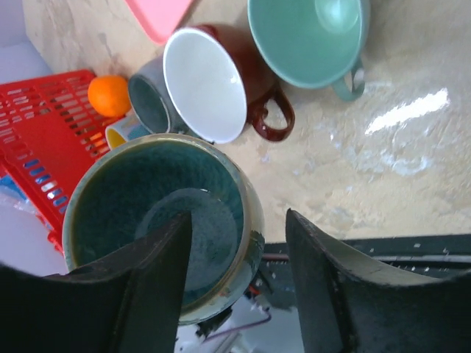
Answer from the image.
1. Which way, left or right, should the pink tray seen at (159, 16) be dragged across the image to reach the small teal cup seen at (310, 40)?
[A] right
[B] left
A
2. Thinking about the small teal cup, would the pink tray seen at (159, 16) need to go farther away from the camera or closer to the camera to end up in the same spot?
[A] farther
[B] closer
B
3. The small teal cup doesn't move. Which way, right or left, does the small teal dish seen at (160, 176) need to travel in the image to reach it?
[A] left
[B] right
B
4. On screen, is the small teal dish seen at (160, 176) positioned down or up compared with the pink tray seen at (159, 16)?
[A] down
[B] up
A
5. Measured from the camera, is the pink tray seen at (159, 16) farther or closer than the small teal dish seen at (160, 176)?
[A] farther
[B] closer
A
